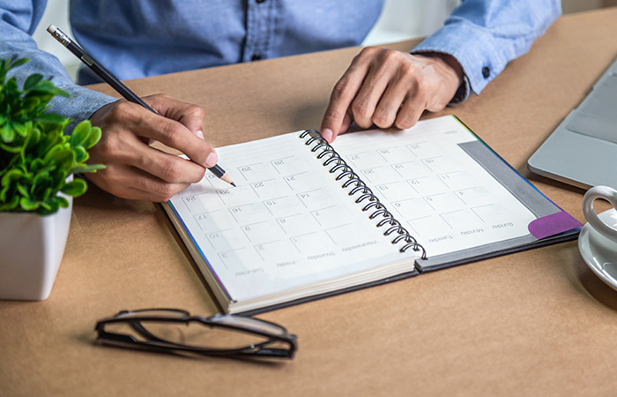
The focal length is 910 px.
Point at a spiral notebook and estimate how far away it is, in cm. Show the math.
Position in the image: (357, 214)
Edge pixels: (181, 232), (568, 214)
Size in the image = sqrt((568 - 181)**2 + (232 - 214)**2) = 387 px
Actual size ~ 28.4 cm
Depth = focal length * actual size / size in the image = 910 * 28.4 / 387 = 66.8 cm
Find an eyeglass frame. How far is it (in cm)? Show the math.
Position in the image: (193, 348)
Edge pixels: (94, 327), (295, 343)
Size in the image = sqrt((295 - 94)**2 + (343 - 327)**2) = 202 px
Actual size ~ 12.5 cm
Depth = focal length * actual size / size in the image = 910 * 12.5 / 202 = 56.3 cm
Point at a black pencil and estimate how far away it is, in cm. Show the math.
Position in the image: (115, 83)
Edge pixels: (48, 26), (234, 185)
Size in the image = sqrt((234 - 48)**2 + (185 - 26)**2) = 245 px
Actual size ~ 18.5 cm
Depth = focal length * actual size / size in the image = 910 * 18.5 / 245 = 68.7 cm
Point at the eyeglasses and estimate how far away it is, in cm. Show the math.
Position in the image: (196, 333)
Edge pixels: (97, 325), (296, 344)
Size in the image = sqrt((296 - 97)**2 + (344 - 325)**2) = 200 px
Actual size ~ 12.5 cm
Depth = focal length * actual size / size in the image = 910 * 12.5 / 200 = 56.9 cm
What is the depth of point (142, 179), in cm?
65.1
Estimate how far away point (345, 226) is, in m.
0.645
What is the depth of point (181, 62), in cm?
98.2
